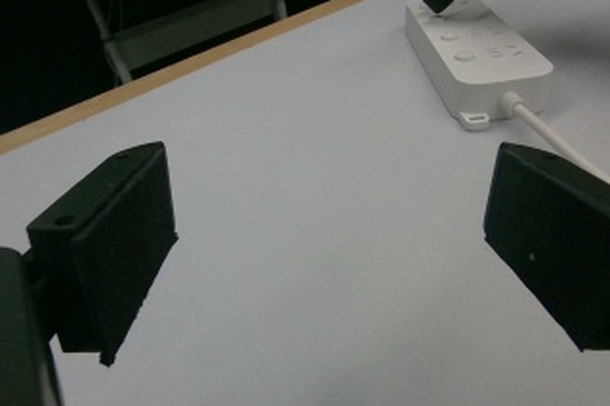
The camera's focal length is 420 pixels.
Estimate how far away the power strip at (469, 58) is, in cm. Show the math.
Real span ≈ 7.7 cm
Edge pixels: (431, 80), (516, 32)
Span in pixels = √((516 − 431)² + (80 − 32)²) = 98 px
Depth = focal length × real span / span in pixels = 420 × 7.7 / 98 = 33.0 cm
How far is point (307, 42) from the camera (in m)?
0.484
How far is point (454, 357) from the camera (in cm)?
17.8
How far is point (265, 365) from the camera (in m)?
0.190
